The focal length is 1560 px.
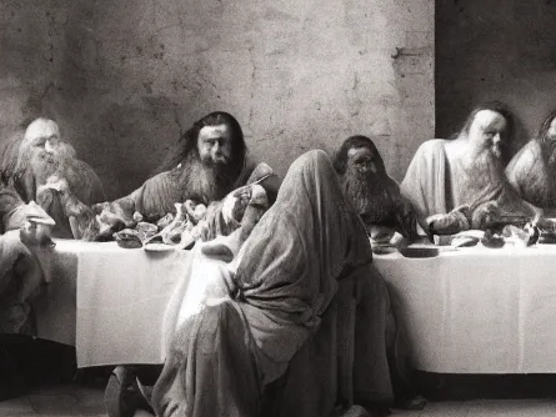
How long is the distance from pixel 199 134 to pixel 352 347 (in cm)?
212

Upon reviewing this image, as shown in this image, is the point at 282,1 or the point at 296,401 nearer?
the point at 296,401

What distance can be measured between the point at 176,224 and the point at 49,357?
1102 millimetres

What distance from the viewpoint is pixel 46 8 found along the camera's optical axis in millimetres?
9949

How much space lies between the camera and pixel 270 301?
254 inches

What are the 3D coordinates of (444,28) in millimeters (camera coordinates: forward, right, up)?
(10272, 1074, 1177)

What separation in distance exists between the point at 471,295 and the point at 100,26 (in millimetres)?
3766

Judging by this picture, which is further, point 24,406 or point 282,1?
point 282,1

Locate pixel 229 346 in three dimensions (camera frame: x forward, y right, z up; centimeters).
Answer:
(634, -20, -56)

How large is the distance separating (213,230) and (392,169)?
272 centimetres

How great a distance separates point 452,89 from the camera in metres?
10.3

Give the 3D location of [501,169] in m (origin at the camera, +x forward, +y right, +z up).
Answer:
(8.67, 1.21, 0.22)

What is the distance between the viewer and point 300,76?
32.7 feet

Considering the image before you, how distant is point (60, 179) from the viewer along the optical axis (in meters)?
8.41

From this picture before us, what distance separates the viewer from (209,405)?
6.37 m

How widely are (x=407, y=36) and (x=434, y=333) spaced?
10.3ft

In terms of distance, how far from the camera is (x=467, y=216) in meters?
8.34

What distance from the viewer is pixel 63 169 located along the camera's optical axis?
8.65 metres

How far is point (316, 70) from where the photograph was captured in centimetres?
995

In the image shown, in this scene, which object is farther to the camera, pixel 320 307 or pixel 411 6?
pixel 411 6

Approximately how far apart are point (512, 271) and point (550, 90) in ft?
11.1
